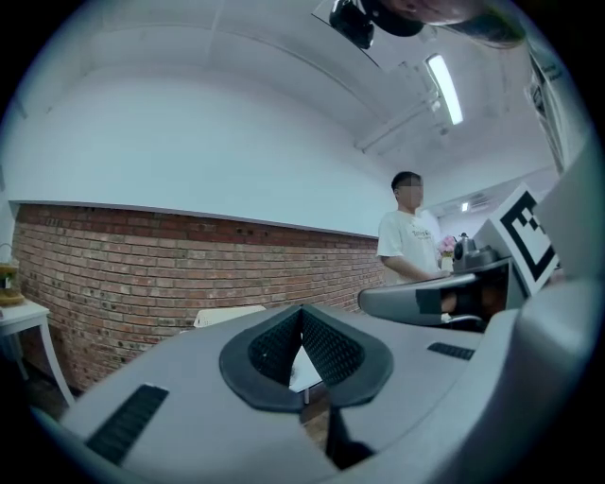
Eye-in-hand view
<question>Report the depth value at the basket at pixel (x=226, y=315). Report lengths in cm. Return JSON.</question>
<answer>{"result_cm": 68.5}</answer>
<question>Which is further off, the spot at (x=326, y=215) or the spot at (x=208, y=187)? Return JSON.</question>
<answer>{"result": "spot at (x=326, y=215)"}</answer>
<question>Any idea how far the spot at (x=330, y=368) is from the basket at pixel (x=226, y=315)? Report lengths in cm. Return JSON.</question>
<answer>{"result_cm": 82.5}</answer>
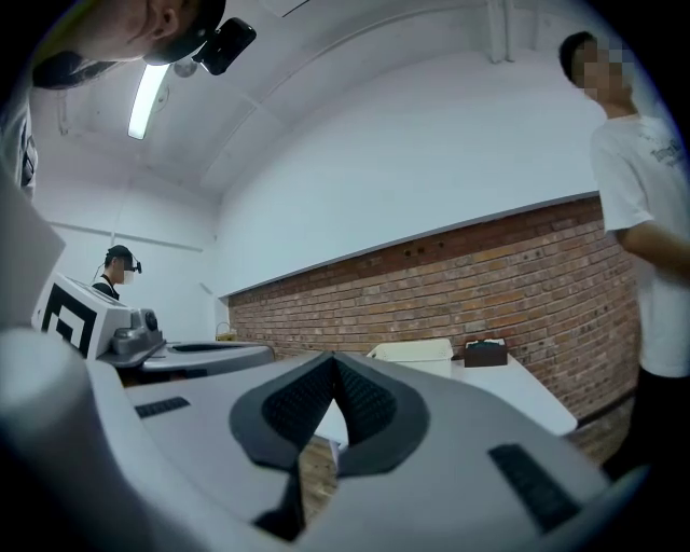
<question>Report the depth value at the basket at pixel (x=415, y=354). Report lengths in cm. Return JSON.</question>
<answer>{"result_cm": 72.9}</answer>
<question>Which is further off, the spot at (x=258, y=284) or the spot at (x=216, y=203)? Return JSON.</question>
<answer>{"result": "spot at (x=216, y=203)"}</answer>
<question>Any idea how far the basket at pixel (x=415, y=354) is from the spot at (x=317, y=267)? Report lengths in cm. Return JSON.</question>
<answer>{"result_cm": 79.4}</answer>
